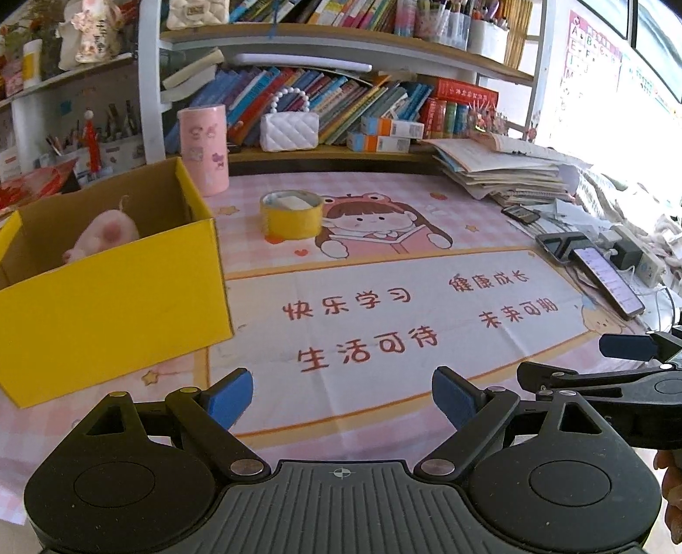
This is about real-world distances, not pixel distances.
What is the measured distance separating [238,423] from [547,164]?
74.7cm

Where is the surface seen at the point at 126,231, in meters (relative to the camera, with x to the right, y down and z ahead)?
(-0.245, -0.055, 0.312)

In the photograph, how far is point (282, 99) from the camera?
24.89 inches

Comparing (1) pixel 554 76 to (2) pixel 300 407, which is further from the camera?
(1) pixel 554 76

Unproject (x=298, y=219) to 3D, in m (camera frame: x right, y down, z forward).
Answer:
(-0.056, -0.075, 0.421)

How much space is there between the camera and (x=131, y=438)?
60 mm

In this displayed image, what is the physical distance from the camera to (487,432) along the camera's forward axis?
0.07 meters

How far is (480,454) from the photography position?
0.206 ft

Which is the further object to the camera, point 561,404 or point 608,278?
point 608,278

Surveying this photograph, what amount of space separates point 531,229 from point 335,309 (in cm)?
46.1

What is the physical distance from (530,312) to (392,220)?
0.847ft

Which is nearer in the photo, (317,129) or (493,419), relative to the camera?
(493,419)

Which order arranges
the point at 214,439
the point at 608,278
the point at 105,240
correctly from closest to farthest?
the point at 214,439 → the point at 105,240 → the point at 608,278

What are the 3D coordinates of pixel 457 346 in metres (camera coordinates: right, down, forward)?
(0.113, 0.066, 0.297)

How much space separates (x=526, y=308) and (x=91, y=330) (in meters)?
0.45

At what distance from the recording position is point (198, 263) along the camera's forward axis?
22.3 centimetres

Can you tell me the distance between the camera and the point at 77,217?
0.30 meters

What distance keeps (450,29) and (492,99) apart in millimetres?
297

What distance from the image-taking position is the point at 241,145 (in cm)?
67.3

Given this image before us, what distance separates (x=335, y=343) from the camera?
0.29 metres

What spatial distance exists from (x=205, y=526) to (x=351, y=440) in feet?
0.62

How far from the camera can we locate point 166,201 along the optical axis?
14.41 inches

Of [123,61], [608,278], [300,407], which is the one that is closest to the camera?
[300,407]
